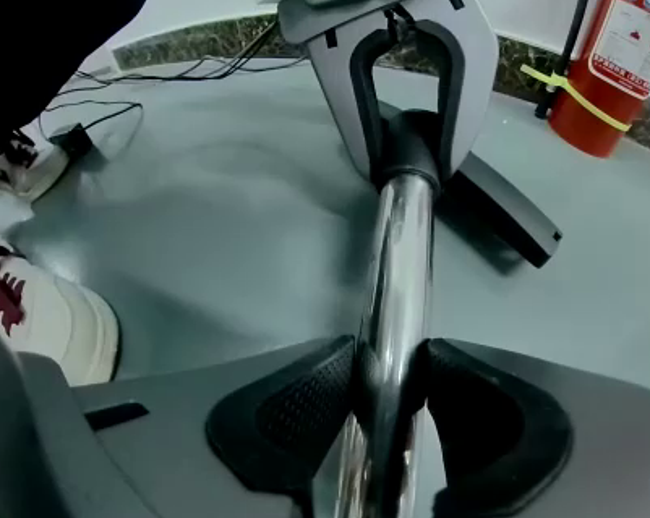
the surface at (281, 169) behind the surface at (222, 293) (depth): 56 millimetres
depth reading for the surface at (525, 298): 157 millimetres
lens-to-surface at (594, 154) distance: 205 millimetres
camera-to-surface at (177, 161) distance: 294 millimetres
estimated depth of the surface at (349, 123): 133 millimetres
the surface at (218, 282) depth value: 208 millimetres
